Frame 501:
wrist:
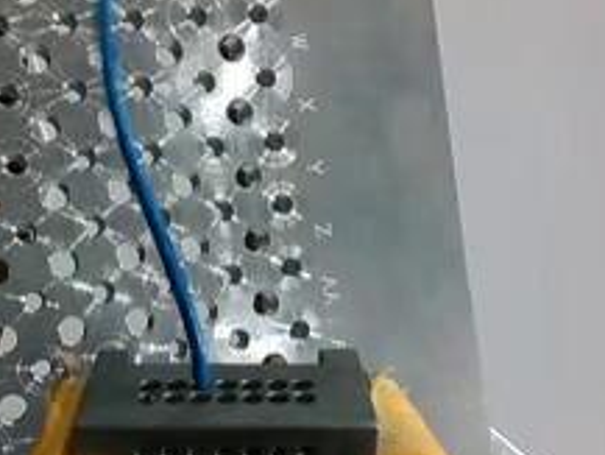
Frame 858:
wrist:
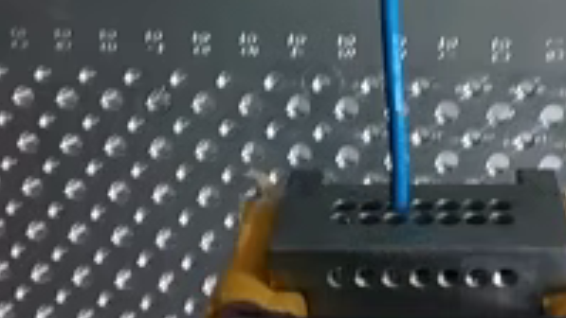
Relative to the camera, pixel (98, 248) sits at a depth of 15.3 inches.
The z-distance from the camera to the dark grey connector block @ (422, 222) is 4.8 inches.
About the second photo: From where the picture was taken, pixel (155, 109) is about 14.3 inches away.
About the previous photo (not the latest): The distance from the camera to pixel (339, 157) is 10.8 inches.
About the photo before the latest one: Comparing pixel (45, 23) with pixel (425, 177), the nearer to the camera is pixel (45, 23).
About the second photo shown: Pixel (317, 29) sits 13.0 inches from the camera.
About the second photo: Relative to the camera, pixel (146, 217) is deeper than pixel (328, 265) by 10.2 inches.
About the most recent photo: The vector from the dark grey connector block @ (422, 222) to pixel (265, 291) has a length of 0.9 inches.
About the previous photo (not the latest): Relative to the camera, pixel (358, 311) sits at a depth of 10.7 inches.
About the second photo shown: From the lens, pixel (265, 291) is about 4.7 inches away.
